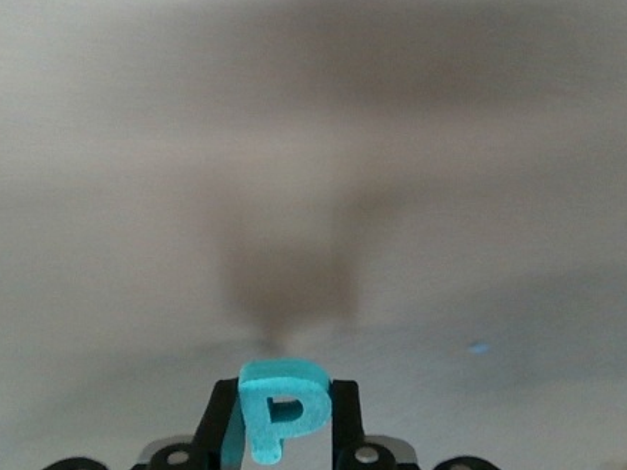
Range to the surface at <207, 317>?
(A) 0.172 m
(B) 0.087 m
A
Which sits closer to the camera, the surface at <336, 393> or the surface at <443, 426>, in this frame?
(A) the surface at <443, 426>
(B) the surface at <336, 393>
B
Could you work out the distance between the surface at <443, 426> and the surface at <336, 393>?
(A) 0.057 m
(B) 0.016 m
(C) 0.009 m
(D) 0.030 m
A
